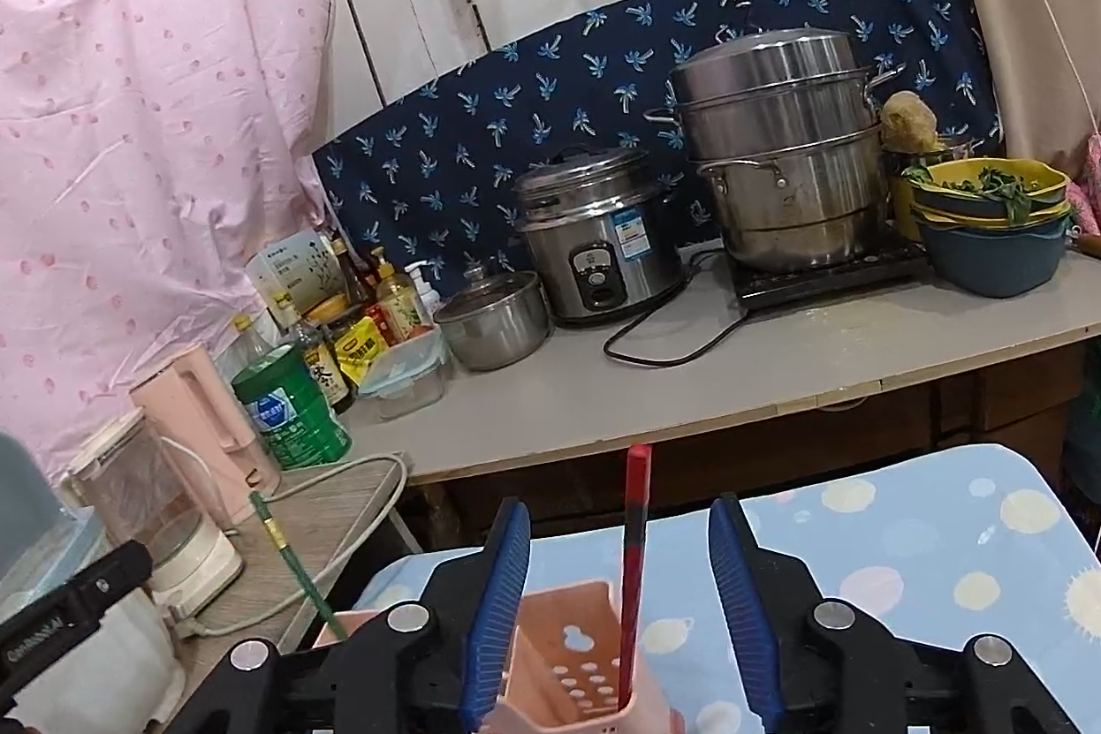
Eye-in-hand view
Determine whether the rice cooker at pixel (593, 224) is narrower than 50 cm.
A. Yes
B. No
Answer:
A
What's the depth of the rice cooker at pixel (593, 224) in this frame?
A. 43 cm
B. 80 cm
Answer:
B
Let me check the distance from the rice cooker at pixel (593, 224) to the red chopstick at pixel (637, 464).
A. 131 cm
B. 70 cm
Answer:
B
